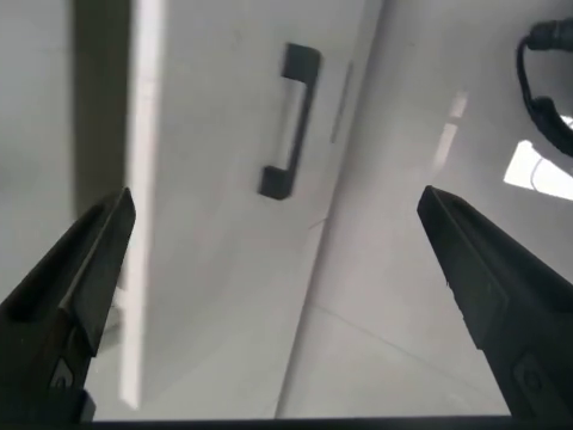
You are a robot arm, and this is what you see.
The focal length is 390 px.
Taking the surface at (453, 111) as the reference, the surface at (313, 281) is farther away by 0.191 metres.
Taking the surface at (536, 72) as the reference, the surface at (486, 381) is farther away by 0.211 metres.
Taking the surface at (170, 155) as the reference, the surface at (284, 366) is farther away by 0.532 metres.
